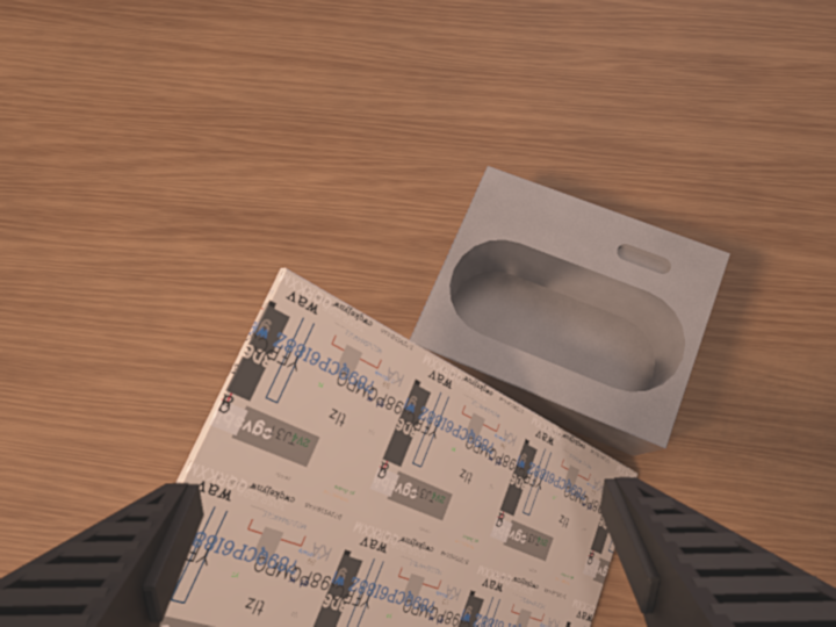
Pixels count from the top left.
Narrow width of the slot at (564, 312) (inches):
1.9 inches
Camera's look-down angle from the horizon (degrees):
74 deg
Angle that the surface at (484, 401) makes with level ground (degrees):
42 deg
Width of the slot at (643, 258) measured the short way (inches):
0.3 inches
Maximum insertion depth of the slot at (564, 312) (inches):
1.8 inches
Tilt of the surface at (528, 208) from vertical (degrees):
90 deg
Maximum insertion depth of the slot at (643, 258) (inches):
0.2 inches
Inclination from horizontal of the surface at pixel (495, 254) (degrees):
90 deg
